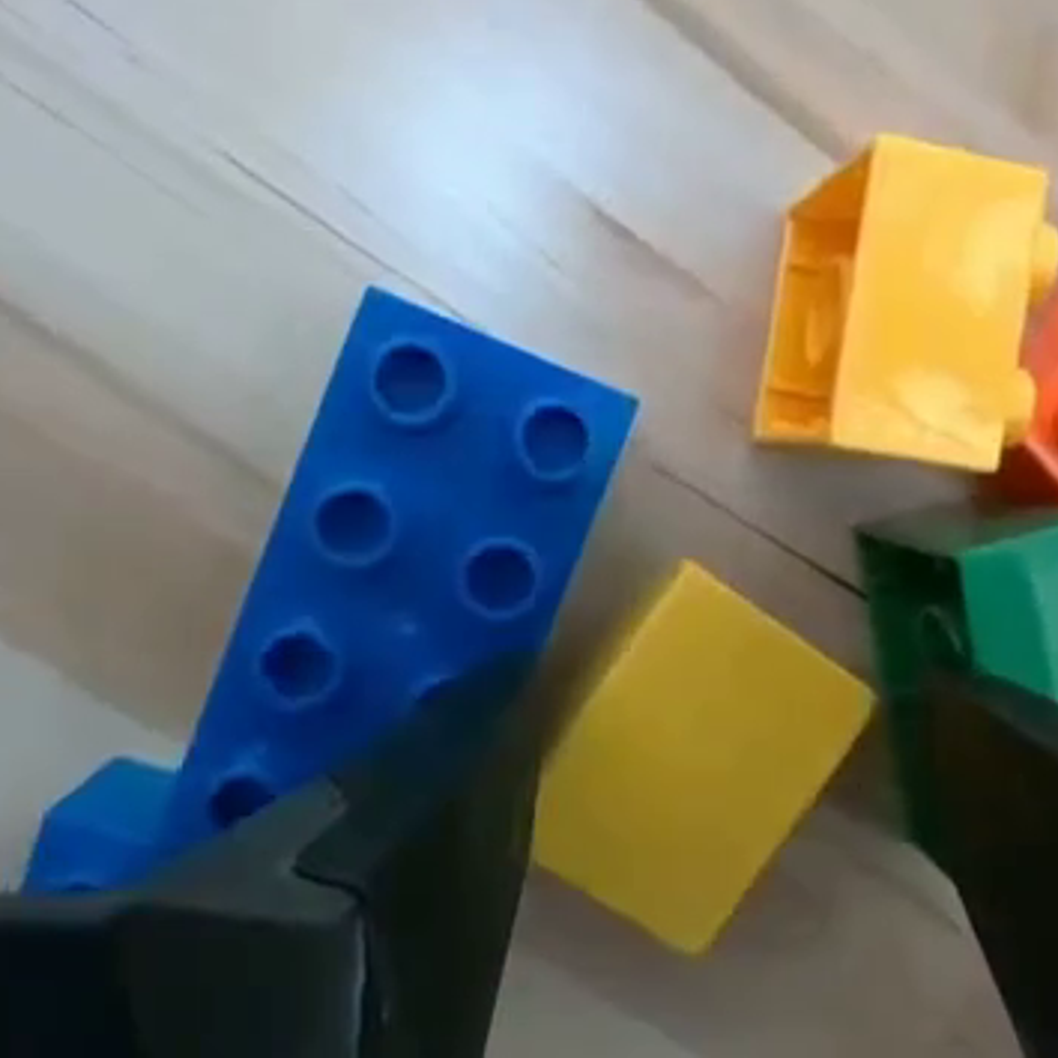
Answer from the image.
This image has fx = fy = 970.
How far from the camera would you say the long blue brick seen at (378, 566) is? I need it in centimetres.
10.4 centimetres
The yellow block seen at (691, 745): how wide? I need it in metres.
0.030 metres
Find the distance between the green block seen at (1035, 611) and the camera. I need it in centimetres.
10.6 centimetres
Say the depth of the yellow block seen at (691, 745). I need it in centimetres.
11.2 centimetres
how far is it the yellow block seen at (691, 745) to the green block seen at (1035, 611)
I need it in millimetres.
41 millimetres
